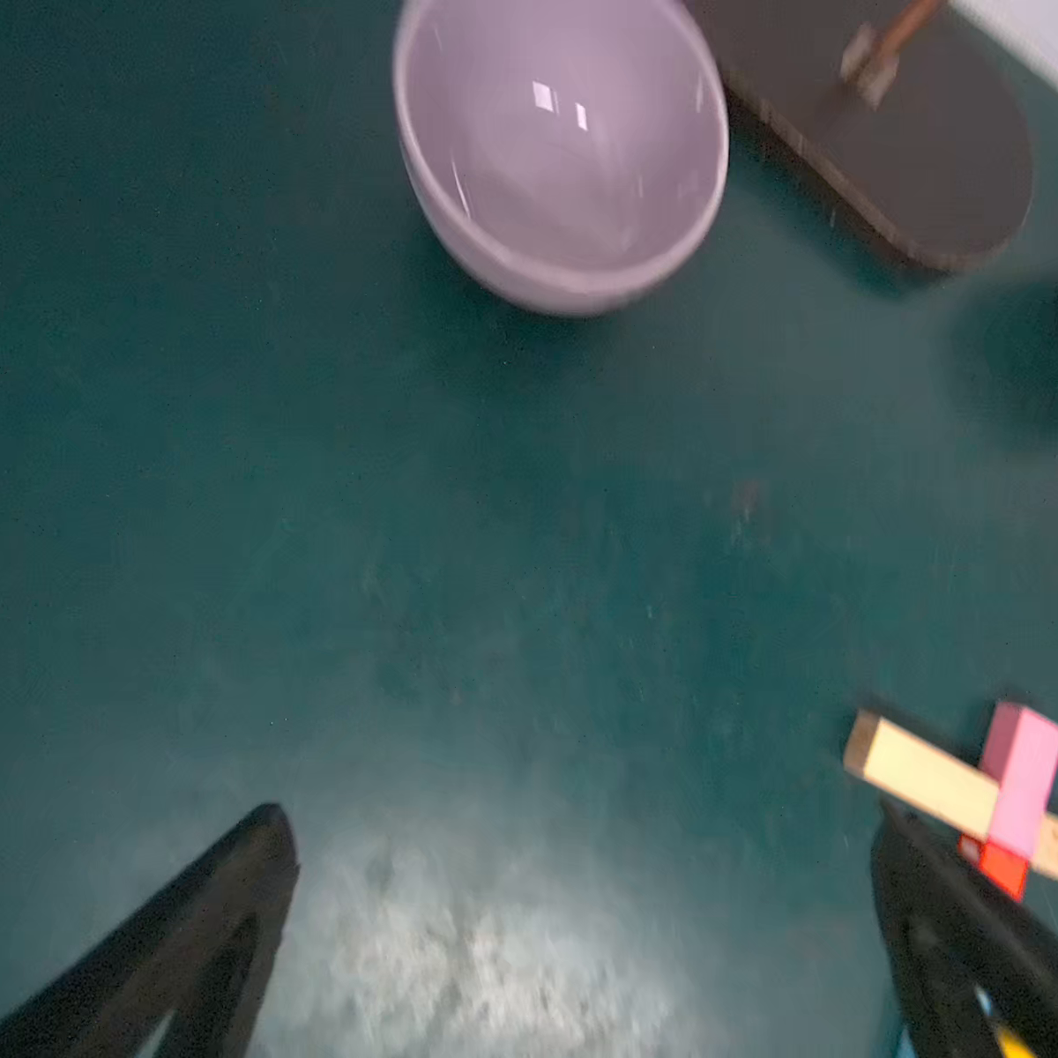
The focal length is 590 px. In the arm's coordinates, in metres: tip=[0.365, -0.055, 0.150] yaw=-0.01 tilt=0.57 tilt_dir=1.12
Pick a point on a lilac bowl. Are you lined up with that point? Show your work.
Lilac bowl: pixel (556, 136)
Spot straight below the gripper: (485, 669)
Gap right in the picture: about 0.027 m
Gap up in the picture: about 0.202 m
Picture right, in the arm's axes = (cos(yaw), sin(yaw)) = (cos(-0.01), sin(-0.01)) = (1.000, -0.010)
Picture up, in the arm's axes = (-sin(yaw), cos(yaw)) = (0.010, 1.000)
Move = gap right * picture right + gap up * picture up = 0.027 * (1.000, -0.010) + 0.202 * (0.010, 1.000) = (0.029, 0.202) m
Goal = tip + move = (0.365, -0.055) + (0.029, 0.202) = (0.394, 0.147) m
Distance to move = sqrt(0.029^2 + 0.202^2) = 0.204 m
Lined up (within 0.02 m)? 0.204 >= 0.02, so no
